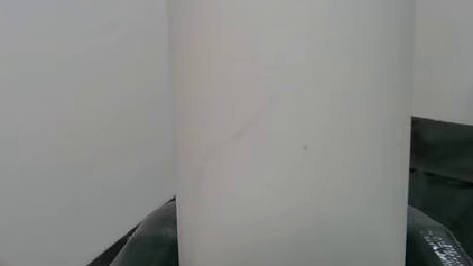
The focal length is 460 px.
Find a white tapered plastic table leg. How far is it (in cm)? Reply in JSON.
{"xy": [291, 2], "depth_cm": 5.6}
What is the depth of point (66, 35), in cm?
44.0
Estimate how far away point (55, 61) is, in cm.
43.8
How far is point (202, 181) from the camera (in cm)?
6.1
